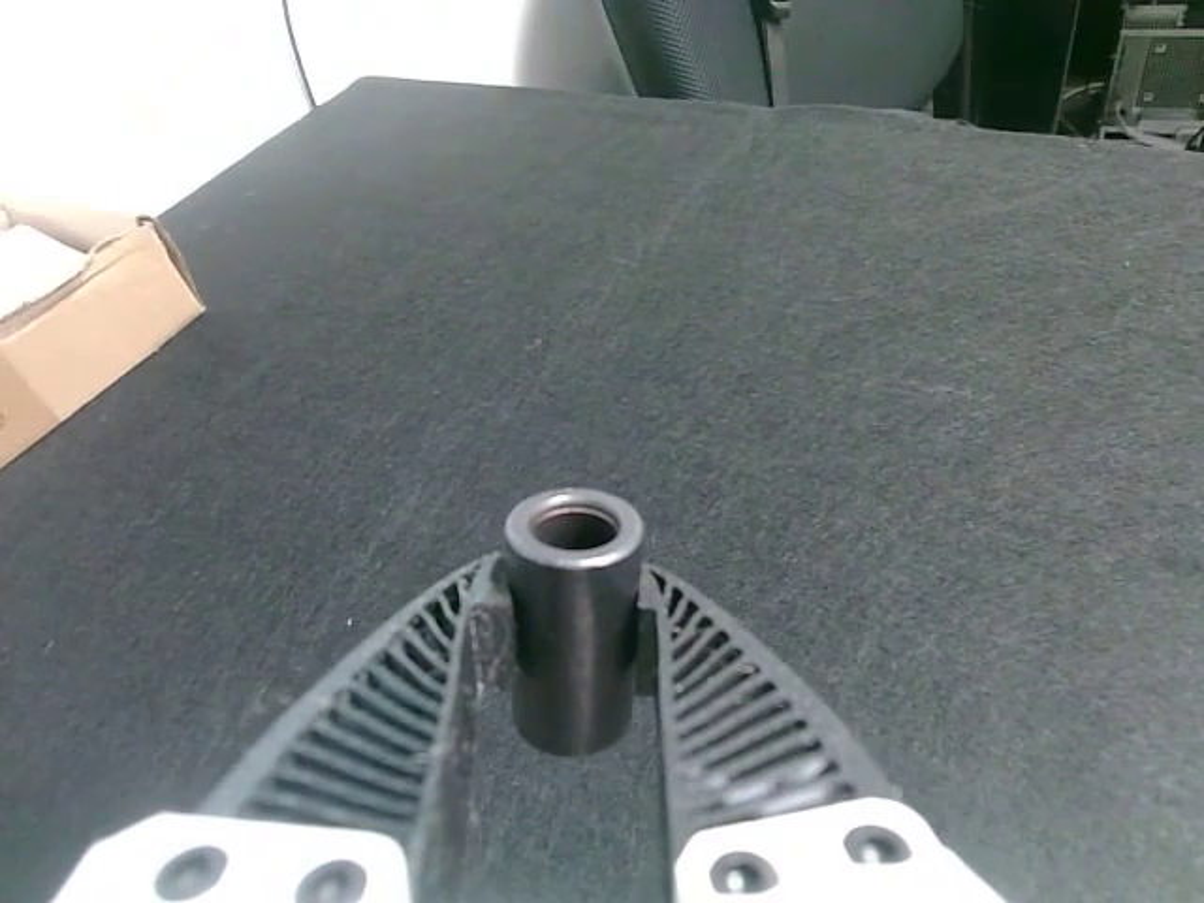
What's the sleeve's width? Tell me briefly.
Just about 0.017 metres.
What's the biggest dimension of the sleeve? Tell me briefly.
My estimate is 0.041 metres.
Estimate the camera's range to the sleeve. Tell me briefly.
About 0.122 metres.
